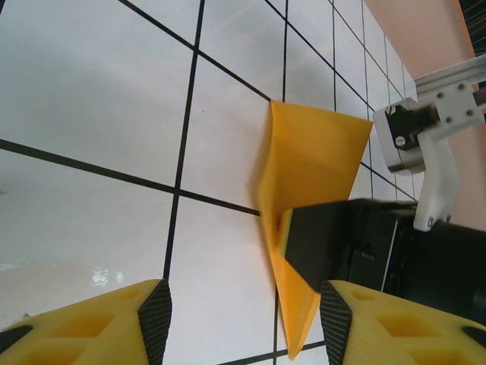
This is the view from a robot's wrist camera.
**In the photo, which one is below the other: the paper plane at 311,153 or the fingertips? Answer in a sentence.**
In the photo, the fingertips are below the paper plane at 311,153.

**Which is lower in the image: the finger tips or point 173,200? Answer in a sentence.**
In the image, the finger tips appear lower than point 173,200.

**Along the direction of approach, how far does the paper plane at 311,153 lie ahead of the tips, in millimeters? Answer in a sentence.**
Along the gripper's pointing direction, the paper plane at 311,153 lies ahead of the fingertips by 147mm.

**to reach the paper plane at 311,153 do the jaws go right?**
Yep

